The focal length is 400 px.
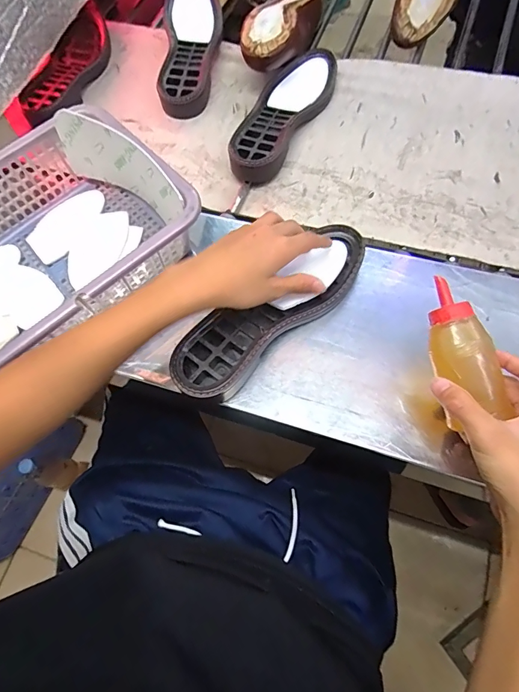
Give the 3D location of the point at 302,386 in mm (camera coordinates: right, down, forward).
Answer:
(45, 43, 417)

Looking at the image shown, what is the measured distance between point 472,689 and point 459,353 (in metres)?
0.238

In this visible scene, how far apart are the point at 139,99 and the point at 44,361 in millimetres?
513

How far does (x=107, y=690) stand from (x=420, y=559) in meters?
0.978

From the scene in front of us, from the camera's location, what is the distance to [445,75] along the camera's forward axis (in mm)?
594

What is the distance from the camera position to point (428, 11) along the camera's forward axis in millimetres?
602

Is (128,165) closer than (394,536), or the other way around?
(128,165)

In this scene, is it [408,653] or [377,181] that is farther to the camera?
[408,653]

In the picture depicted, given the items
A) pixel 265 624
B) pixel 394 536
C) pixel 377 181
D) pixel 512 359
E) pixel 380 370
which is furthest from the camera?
pixel 394 536

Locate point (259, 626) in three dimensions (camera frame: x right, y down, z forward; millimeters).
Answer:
(0, 218, 309)

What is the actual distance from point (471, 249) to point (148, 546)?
487mm

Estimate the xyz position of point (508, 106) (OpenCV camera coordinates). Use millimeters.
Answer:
(350, -337, 567)

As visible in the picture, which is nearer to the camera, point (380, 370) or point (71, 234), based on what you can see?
point (380, 370)

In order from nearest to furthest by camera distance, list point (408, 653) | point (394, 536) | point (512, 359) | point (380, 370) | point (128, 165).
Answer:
point (512, 359)
point (380, 370)
point (128, 165)
point (408, 653)
point (394, 536)

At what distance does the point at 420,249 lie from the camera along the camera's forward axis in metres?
0.496

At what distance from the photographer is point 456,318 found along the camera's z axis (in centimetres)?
34.0

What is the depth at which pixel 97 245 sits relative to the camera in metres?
0.501

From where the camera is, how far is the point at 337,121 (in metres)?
0.586

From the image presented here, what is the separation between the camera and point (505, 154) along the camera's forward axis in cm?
53.7

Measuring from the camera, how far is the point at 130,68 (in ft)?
2.207

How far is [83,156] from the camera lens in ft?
1.620

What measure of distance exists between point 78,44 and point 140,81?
0.133m

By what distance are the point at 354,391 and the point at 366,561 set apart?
0.683 ft
